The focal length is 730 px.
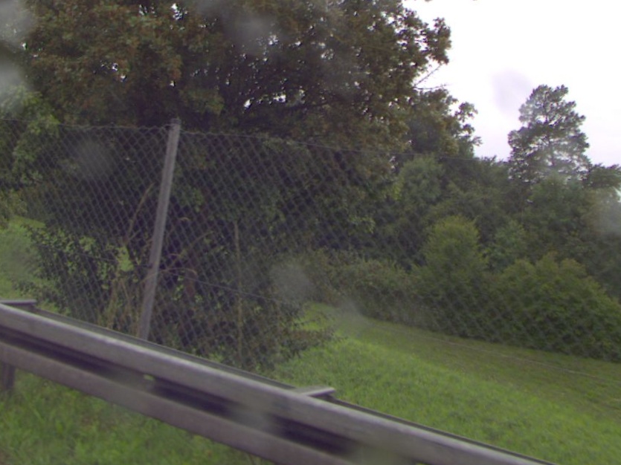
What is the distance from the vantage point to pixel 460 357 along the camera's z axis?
38.9 metres

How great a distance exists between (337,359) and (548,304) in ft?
41.1

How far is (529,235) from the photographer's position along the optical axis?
62.2 meters

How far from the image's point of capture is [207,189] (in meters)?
10.7

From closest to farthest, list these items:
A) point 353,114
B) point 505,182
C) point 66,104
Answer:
point 66,104
point 353,114
point 505,182

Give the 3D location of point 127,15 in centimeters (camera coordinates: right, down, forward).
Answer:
(-185, -212, 720)

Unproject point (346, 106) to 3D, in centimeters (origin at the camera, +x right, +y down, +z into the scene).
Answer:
(47, -167, 1020)

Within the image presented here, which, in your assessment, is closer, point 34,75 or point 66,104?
point 66,104

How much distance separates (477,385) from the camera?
3275 centimetres

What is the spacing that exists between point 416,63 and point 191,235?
3.57 meters

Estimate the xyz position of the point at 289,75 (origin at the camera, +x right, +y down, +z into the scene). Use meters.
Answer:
(-0.30, -2.06, 10.00)

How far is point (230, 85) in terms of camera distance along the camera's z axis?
451 inches

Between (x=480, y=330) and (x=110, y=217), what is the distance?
1264 inches

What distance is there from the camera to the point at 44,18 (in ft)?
26.5

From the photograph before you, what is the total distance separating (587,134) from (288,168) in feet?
204

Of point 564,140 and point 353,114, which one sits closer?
point 353,114

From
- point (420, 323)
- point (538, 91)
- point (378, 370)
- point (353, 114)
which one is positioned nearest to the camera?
point (353, 114)

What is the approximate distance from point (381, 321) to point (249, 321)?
1348 inches

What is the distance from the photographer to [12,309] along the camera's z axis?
39114 mm

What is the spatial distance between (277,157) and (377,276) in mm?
31645

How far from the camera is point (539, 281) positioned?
40263mm

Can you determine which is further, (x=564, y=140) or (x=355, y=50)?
(x=564, y=140)

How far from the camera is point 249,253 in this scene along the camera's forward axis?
10.2m
